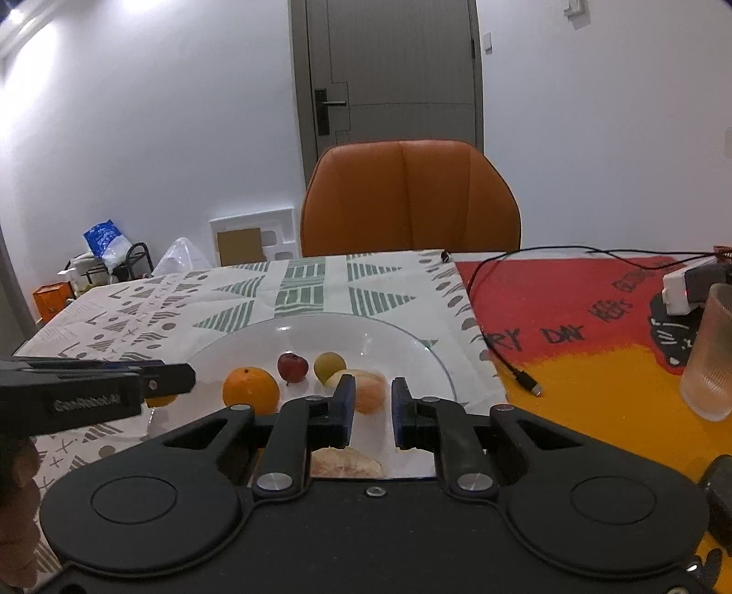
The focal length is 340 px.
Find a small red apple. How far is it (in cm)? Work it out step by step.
Position in the image: (293, 367)
Opposite edges: (290, 352), (295, 383)
Span in pixels = √((295 − 290)² + (383 − 352)²) = 31 px
Physical span ≈ 2.5 cm
Distance = focal length × physical span ÷ span in pixels = 340 × 2.5 ÷ 31 = 27.4 cm
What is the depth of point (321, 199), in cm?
67.4
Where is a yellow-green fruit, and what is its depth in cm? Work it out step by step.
Position in the image: (331, 364)
Opposite edges: (316, 375), (340, 355)
Span in pixels = √((340 − 316)² + (375 − 355)²) = 31 px
Physical span ≈ 2.5 cm
Distance = focal length × physical span ÷ span in pixels = 340 × 2.5 ÷ 31 = 27.4 cm
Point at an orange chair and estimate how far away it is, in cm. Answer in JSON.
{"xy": [412, 197], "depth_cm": 75.6}
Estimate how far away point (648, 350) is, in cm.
27.6
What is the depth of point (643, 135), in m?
0.539
